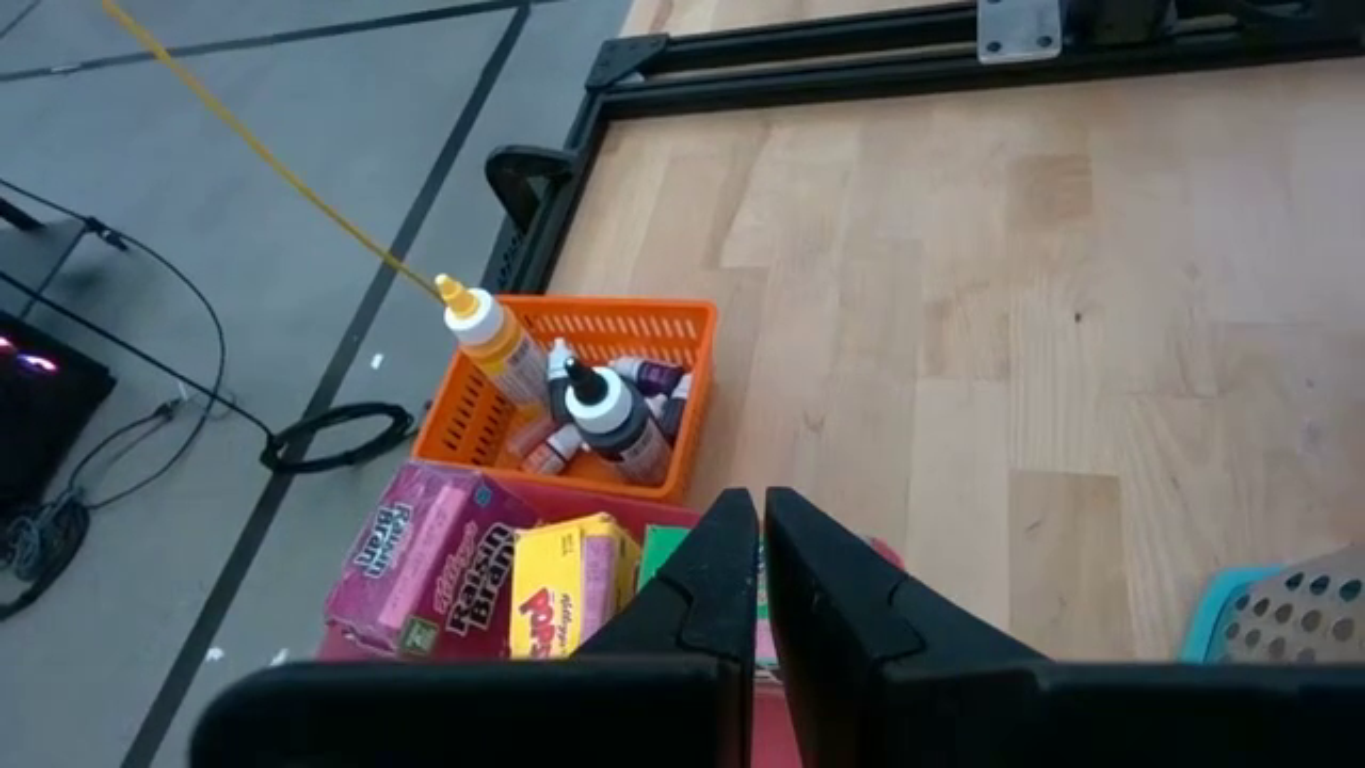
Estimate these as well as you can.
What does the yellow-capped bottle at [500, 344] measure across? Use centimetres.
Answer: 3.1 cm
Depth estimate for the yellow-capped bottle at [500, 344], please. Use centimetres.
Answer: 36.3 cm
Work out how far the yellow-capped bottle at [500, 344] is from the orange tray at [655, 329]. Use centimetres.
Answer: 8.5 cm
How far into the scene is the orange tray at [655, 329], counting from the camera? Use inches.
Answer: 15.3 in
